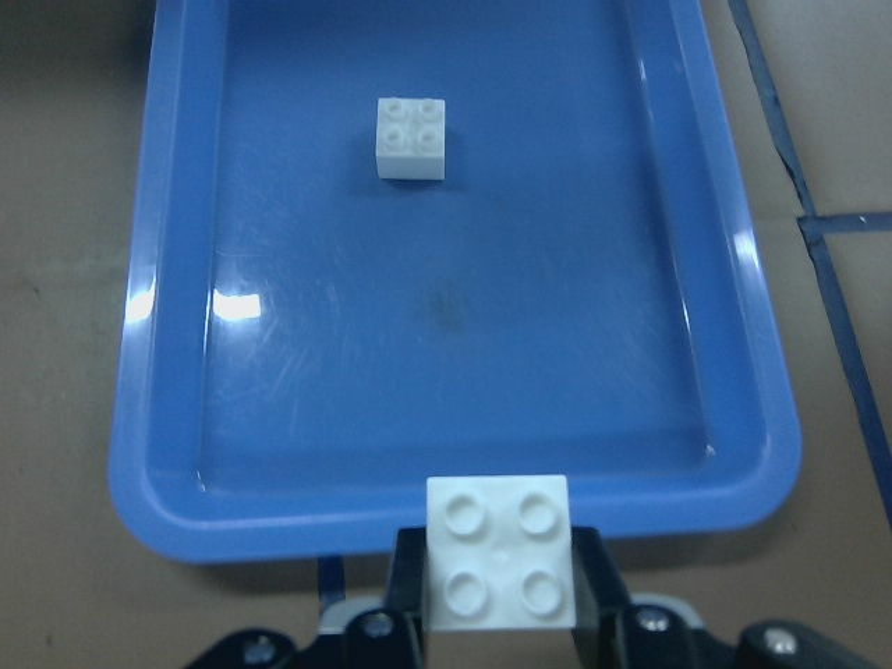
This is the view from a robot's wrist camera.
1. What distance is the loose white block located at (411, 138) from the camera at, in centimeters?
30.1
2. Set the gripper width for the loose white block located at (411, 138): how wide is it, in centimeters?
3.1
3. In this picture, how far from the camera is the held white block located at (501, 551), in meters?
0.140
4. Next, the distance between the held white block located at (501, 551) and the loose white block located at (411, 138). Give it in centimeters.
21.4
